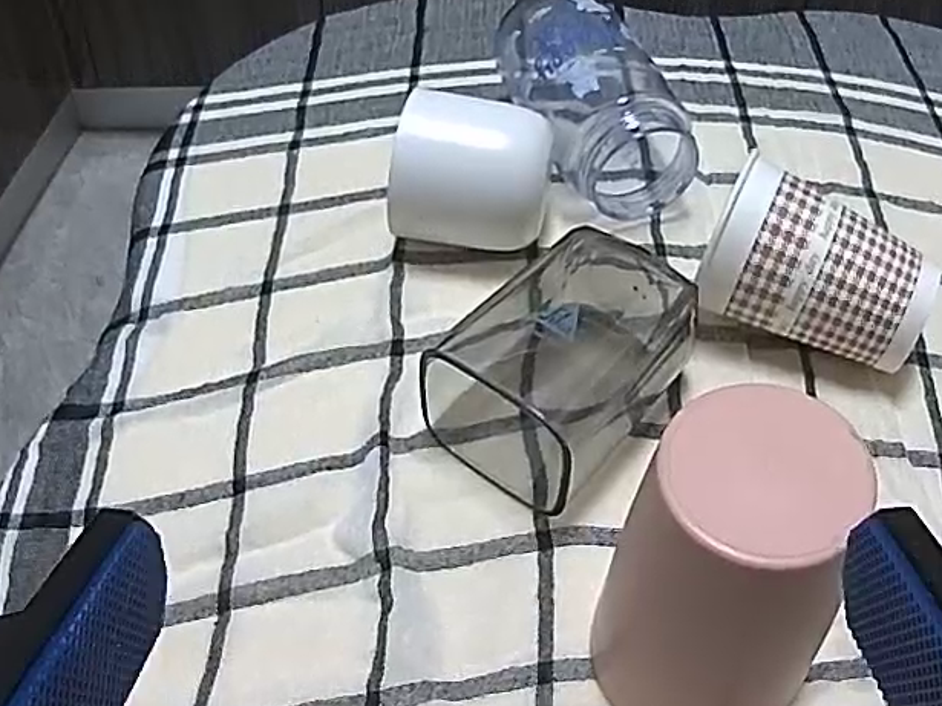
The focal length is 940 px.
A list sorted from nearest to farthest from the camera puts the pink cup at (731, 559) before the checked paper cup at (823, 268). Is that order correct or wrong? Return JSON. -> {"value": "correct"}
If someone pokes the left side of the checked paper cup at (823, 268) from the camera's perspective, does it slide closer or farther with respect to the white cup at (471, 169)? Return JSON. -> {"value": "farther"}
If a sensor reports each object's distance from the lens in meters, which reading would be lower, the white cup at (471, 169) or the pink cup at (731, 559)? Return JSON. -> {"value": "the pink cup"}
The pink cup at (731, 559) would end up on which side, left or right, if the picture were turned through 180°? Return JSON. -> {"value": "left"}
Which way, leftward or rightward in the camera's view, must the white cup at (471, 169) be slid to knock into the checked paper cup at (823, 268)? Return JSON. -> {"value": "rightward"}
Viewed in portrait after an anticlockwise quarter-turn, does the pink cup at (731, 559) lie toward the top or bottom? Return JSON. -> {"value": "top"}
